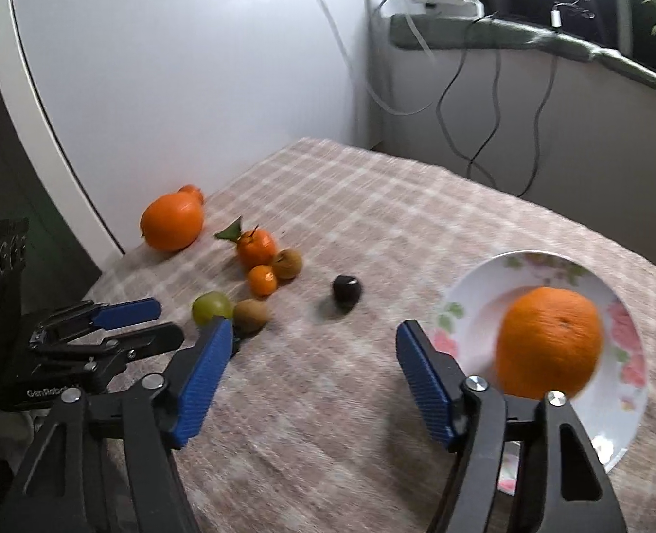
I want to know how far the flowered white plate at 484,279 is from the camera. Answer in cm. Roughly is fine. Somewhere near 20 cm.
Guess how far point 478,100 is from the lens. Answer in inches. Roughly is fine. Its depth is about 18 in.
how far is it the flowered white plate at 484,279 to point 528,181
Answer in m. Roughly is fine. Somewhere around 0.48 m.
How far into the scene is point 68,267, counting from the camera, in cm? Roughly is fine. Maybe 29 cm.
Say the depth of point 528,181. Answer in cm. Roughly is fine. The depth is 51 cm.
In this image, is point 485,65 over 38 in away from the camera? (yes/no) no
